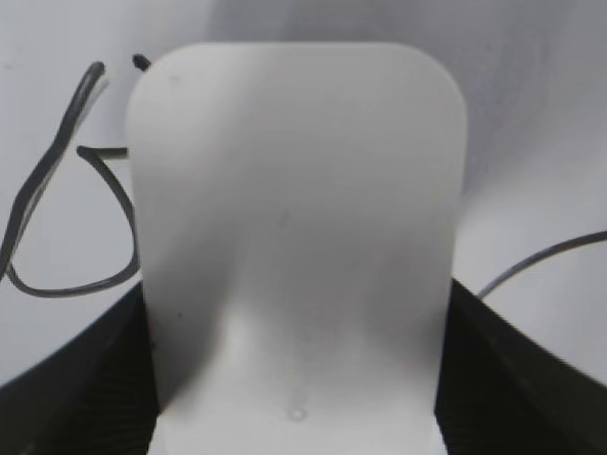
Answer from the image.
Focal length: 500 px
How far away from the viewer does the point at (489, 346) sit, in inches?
Its depth is about 3.4 inches.
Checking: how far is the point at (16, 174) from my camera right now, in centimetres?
About 16.8 centimetres.
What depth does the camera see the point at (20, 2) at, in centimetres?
14.5 centimetres, roughly.
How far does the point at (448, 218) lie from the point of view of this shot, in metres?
0.096 metres, roughly.
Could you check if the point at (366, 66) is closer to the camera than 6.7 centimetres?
Nope.
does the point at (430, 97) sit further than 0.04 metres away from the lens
Yep.
